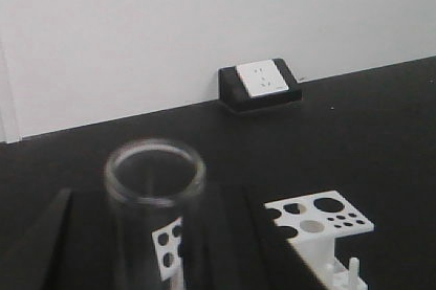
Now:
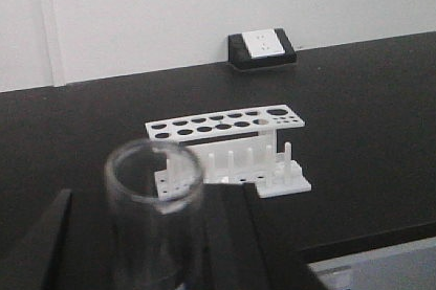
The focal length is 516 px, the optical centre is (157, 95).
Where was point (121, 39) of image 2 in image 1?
[89, 80]
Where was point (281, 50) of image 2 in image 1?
[284, 86]
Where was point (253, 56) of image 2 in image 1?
[252, 94]
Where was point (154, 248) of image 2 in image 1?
moved
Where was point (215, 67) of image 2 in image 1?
[204, 108]
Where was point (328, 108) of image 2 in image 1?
[363, 169]
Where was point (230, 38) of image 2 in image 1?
[221, 72]
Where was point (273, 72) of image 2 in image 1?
[275, 114]
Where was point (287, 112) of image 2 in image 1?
[344, 206]
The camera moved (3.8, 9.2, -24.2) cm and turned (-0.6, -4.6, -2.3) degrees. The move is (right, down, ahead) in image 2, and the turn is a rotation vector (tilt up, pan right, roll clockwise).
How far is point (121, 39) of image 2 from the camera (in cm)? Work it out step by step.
Same point in image 1: (89, 80)
Lens distortion: small
With the camera's turn undone = (89, 80) rotated by (0.6, 4.6, 2.3) degrees = (132, 73)
Parallax in y = 73 - 39 = 34 px
Pixels from centre = 73 - 95 = -22 px
Depth = (focal length * move down - pixels from centre * move ahead) / parallax = (516 * 9.2 - (-22) * (-24.2)) / 34 = (4747.2 - 532.4) / 34 = 4214.8 / 34 = 124.0 cm
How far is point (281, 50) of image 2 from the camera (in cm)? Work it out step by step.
Same point in image 1: (284, 86)
Lens distortion: small
With the camera's turn undone = (284, 86) rotated by (0.6, 4.6, 2.3) degrees = (329, 86)
Parallax in x = 329 - 281 = 48 px
Pixels from centre = 329 - 157 = 172 px
Depth = (focal length * move right - pixels from centre * move ahead) / parallax = (516 * 3.8 - 172 * (-24.2)) / 48 = (1960.8 - (-4162.4)) / 48 = 6123.2 / 48 = 127.6 cm
